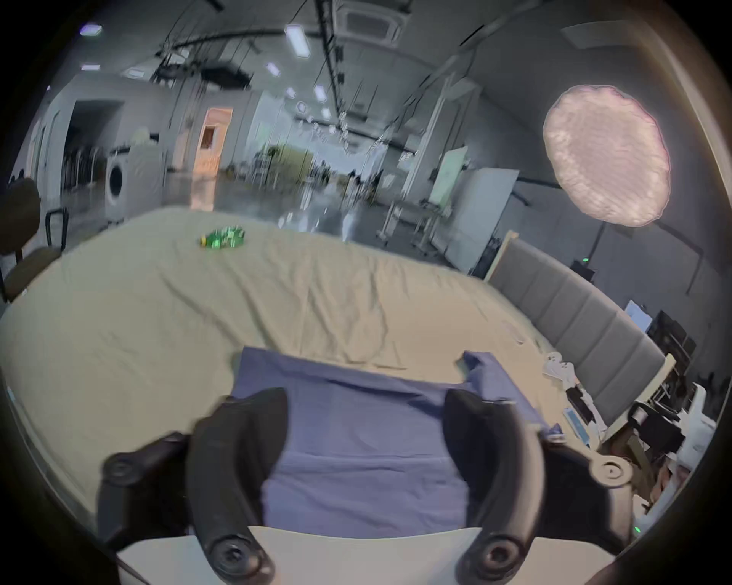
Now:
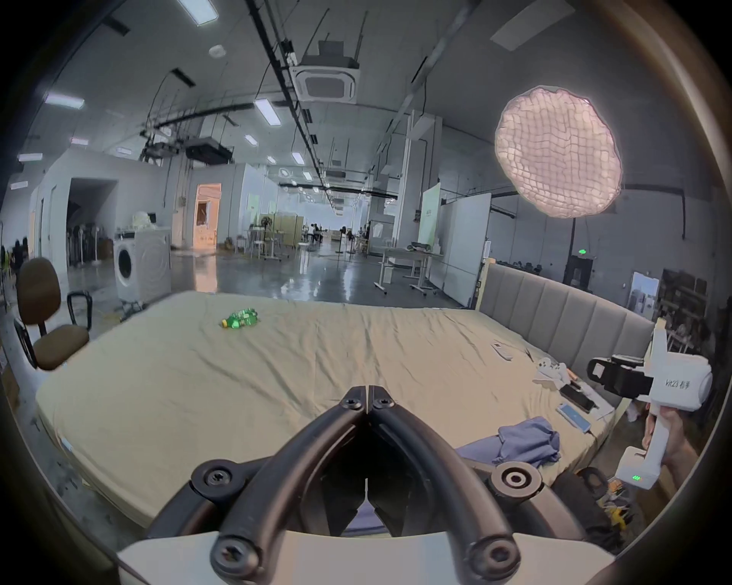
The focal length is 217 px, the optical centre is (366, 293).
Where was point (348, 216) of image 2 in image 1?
[360, 162]
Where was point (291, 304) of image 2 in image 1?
[287, 231]
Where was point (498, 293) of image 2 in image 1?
[514, 270]
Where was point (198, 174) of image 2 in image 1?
[210, 97]
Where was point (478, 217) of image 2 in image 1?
[499, 190]
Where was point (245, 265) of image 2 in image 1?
[244, 193]
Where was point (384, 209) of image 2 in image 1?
[398, 162]
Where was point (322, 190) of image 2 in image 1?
[338, 131]
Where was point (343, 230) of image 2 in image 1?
[352, 174]
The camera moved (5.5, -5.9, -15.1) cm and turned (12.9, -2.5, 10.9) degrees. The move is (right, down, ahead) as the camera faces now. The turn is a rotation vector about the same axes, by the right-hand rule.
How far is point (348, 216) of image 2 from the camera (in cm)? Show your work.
In image 1: (360, 162)
Lens distortion: too large to triangulate
Estimated depth ≈ 747.6 cm
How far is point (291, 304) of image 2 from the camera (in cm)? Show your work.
In image 1: (287, 231)
Lens distortion: small
Without the rotation = (287, 231) rotated by (-12.9, 2.5, -10.9) degrees = (294, 296)
Shift in y = 296 - 304 = -8 px, too small to triangulate
Estimated depth ≈ 112.7 cm
